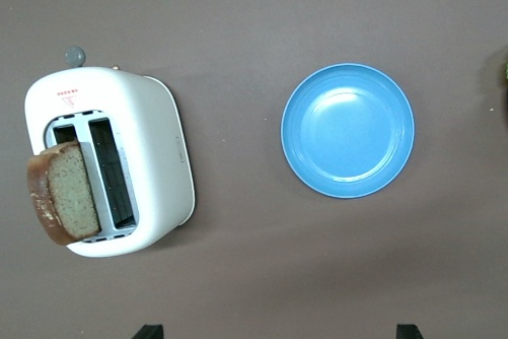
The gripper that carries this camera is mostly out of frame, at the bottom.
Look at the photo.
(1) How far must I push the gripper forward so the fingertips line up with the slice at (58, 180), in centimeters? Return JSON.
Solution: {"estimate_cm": 24.4}
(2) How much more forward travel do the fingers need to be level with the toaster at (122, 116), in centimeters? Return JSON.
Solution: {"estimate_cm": 29.1}
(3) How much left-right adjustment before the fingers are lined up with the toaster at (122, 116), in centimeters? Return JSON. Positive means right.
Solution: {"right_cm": -20.0}
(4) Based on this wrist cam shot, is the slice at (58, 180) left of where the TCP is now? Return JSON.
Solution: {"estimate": true}
